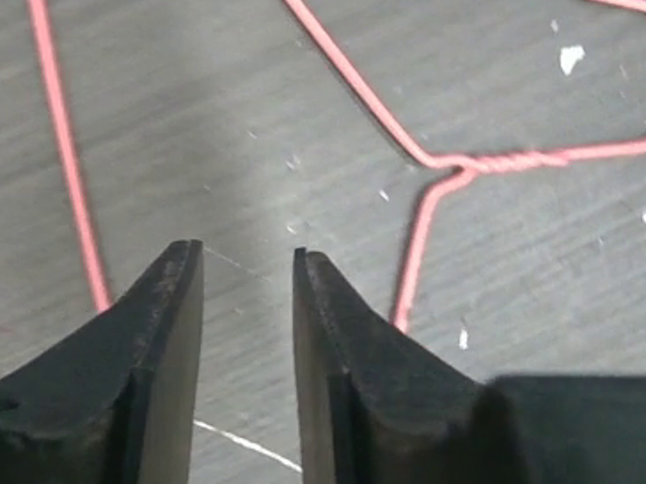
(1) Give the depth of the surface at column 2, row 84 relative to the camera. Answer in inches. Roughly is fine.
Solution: approx. 10 in
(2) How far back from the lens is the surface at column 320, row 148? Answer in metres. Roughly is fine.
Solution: approx. 0.27 m
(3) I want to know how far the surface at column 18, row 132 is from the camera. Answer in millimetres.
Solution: approx. 251 mm
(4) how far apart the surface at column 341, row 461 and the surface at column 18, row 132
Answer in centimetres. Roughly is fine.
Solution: approx. 21 cm
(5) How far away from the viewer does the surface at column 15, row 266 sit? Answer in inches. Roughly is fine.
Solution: approx. 10 in
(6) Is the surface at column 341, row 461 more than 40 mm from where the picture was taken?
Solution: yes
